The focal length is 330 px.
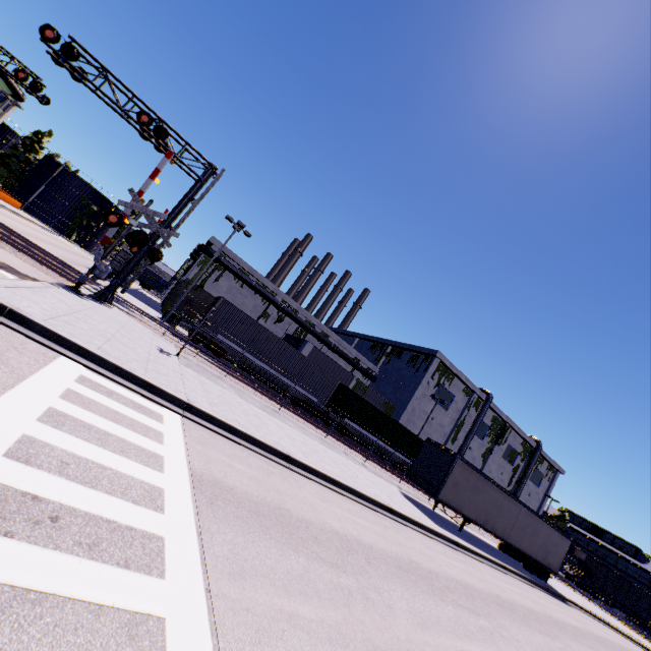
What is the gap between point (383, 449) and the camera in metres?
31.6

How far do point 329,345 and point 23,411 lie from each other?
1668 inches

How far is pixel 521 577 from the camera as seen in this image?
762 inches

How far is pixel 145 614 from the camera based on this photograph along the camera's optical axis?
280 centimetres

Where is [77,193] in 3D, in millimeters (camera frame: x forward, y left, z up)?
(68875, 52410, 27873)

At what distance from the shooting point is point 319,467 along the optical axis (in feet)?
38.0

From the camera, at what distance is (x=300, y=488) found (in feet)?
29.0

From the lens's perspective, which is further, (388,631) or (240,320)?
(240,320)

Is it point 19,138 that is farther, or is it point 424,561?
point 19,138

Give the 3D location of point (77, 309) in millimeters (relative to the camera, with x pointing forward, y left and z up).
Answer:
(10883, 8281, 527)

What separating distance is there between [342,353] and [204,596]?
145 ft

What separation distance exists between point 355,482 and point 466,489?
33.3 ft

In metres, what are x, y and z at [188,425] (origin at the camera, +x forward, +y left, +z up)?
(7.93, 3.33, -2.44)

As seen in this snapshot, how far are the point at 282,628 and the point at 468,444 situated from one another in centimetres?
4929

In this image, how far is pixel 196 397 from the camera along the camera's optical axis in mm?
9859

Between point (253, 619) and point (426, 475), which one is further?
point (426, 475)

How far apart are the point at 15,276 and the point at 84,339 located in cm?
569

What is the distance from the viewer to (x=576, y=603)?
928 inches

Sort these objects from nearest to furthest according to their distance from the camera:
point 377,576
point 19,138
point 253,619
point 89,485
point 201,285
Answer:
point 253,619
point 89,485
point 377,576
point 201,285
point 19,138

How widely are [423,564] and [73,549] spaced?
9674mm

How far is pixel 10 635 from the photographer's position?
2.10m

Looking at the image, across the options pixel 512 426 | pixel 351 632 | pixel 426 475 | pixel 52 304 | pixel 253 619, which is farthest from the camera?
pixel 512 426

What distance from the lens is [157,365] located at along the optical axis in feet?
34.5
